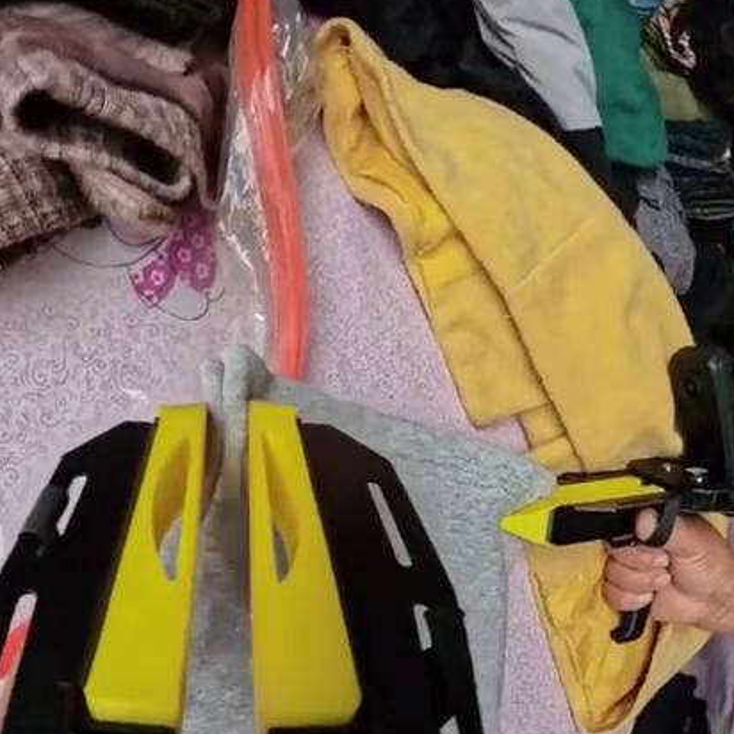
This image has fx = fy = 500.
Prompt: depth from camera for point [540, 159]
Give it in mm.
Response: 491 mm

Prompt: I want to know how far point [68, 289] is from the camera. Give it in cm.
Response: 26.0 cm

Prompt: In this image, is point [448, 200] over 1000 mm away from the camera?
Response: no

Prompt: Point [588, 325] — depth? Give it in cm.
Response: 45.8 cm

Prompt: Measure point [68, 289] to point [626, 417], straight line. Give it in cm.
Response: 48.0 cm

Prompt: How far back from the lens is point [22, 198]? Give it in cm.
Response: 21.0 cm

